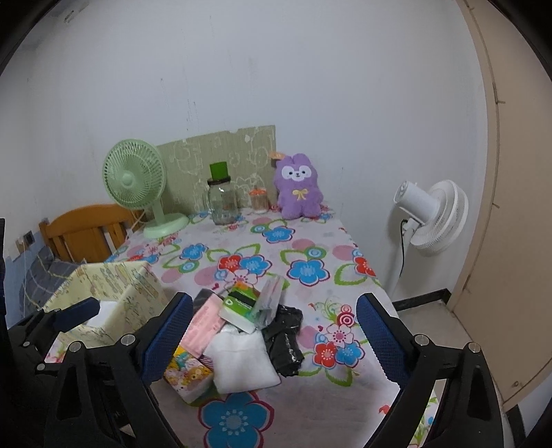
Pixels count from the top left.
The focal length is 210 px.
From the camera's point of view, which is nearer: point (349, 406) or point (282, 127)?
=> point (349, 406)
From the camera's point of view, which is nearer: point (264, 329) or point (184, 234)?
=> point (264, 329)
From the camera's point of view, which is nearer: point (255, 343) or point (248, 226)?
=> point (255, 343)
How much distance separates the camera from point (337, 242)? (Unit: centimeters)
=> 48.2 cm
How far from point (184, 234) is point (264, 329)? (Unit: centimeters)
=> 45.1 cm
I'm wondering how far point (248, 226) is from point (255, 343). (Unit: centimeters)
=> 39.8 cm
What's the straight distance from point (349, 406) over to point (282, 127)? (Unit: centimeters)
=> 72.6 cm
